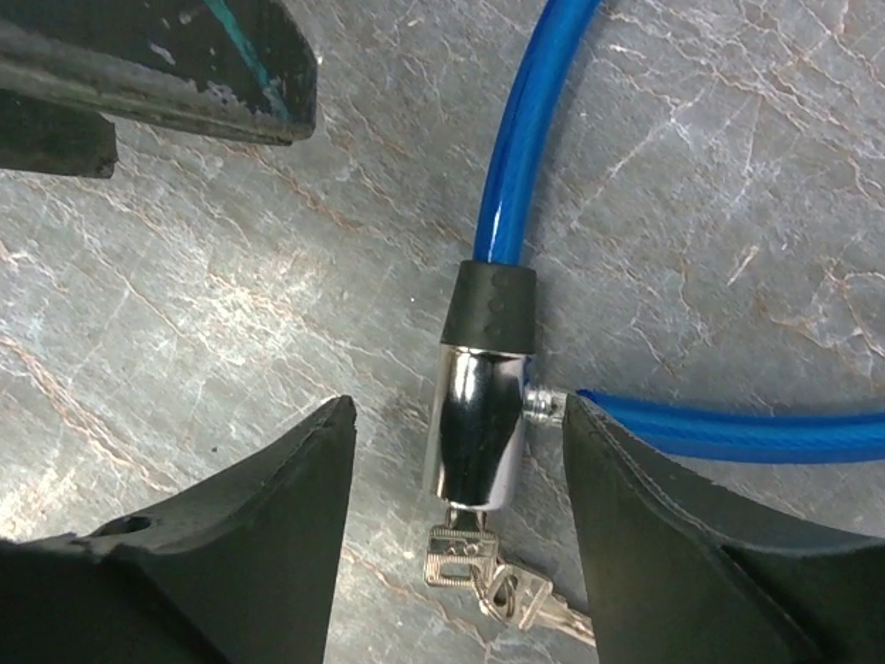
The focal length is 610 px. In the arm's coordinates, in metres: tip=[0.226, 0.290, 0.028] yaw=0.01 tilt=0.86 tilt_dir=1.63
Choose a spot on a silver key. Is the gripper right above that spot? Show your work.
Silver key: at (522, 602)
Going straight down, the gripper lands at: (458, 408)
Gap right in the image ≈ 0.016 m
Gap up in the image ≈ -0.057 m
Image right, in the arm's axes = (cos(yaw), sin(yaw)) = (cos(0.01), sin(0.01)) = (1.000, 0.010)
Image up, in the arm's axes = (-sin(yaw), cos(yaw)) = (-0.010, 1.000)
Move = gap right · image right + gap up · image up = 0.016 · (1.000, 0.010) + (-0.057) · (-0.010, 1.000) = (0.017, -0.057) m
Target = tip + move = (0.226, 0.290) + (0.017, -0.057) = (0.243, 0.233) m
Distance to move = √(0.017² + (-0.057)²) = 0.059 m
Lined up (within 0.02 m)? 0.059 ≥ 0.02, so no
